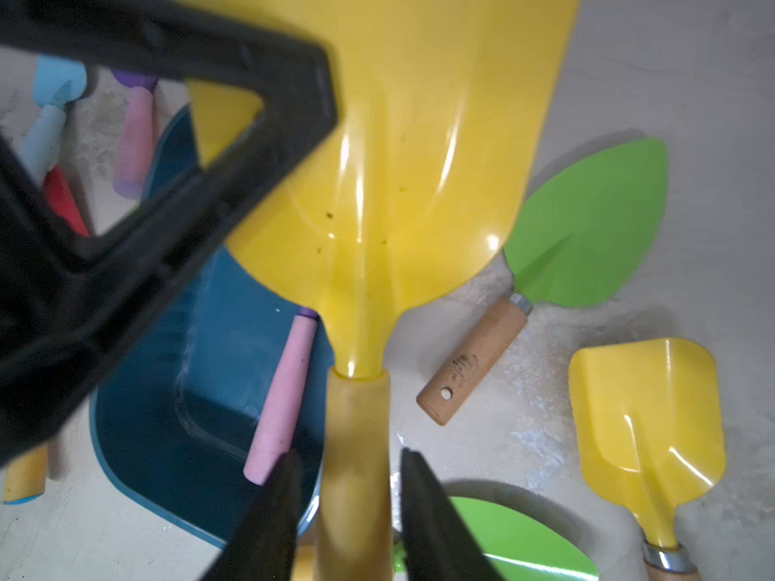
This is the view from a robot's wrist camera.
> If I push the yellow shovel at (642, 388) from its right side, will it move toward the centre or away from the centre of the photo? Format: JSON
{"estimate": "toward the centre"}
> Which object has less sideways clearance from the picture's left border, the yellow shovel or the yellow handle at (354, 527)? Format: JSON
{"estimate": "the yellow handle"}
> A scanner reads this picture one horizontal line at a time, beginning with the bottom line. Which of the yellow handle at (354, 527) or the wooden handle at (503, 321) does it reach first? Format: JSON
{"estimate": "the yellow handle"}
> If columns are counted from the image's right edge, is the wooden handle at (503, 321)'s column number minus the yellow handle at (354, 527)'s negative or positive? Format: JSON
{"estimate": "negative"}
> To make more packing room between the gripper and the wooden handle at (503, 321), which direction should the wooden handle at (503, 321) be pushed, as seen from the camera, left or right? Format: JSON
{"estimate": "right"}
